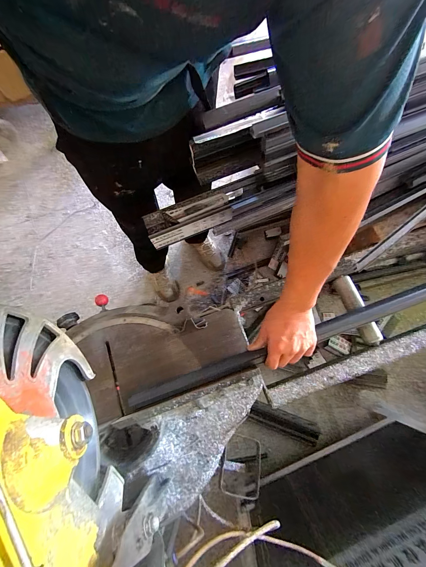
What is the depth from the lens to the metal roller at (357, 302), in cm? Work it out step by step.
Edge pixels: (339, 277), (377, 344)
Real span parallel to the image plane ≈ 17.1 cm
Span in the image = √((377 − 339)² + (344 − 277)²) = 77 px
Focal length ≈ 250 px
Depth = focal length × real span ÷ span in the image = 250 × 17.1 ÷ 77 = 55.5 cm
